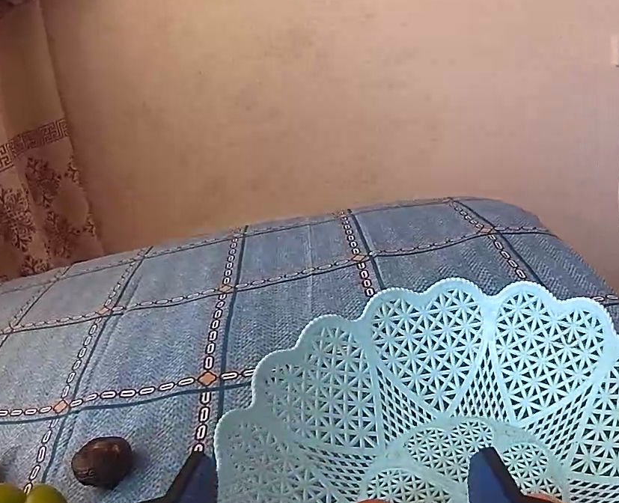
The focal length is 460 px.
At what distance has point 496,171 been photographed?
1168 mm

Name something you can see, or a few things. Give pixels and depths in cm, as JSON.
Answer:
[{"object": "basket", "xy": [322, 468], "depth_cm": 21.5}]

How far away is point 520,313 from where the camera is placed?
0.788 feet

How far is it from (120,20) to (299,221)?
851 mm

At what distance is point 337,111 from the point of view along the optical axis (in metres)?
1.11

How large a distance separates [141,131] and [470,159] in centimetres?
85.1

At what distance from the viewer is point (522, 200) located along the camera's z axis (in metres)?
1.20

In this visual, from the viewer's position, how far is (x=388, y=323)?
0.26 metres

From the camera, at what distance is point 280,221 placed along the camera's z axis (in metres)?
0.56

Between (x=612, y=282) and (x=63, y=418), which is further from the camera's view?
(x=612, y=282)

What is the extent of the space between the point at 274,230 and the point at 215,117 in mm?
678

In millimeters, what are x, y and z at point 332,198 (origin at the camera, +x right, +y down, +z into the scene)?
(59, -139, 1203)

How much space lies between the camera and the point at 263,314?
0.37 m

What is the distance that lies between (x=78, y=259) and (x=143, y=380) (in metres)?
0.98

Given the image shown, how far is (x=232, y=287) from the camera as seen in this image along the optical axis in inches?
16.96

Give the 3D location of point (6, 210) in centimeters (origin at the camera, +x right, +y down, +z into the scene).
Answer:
(-60.4, -11.0, 78.1)

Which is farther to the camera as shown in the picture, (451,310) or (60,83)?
(60,83)

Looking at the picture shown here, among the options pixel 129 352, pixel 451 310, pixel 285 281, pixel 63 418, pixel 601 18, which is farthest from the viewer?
pixel 601 18
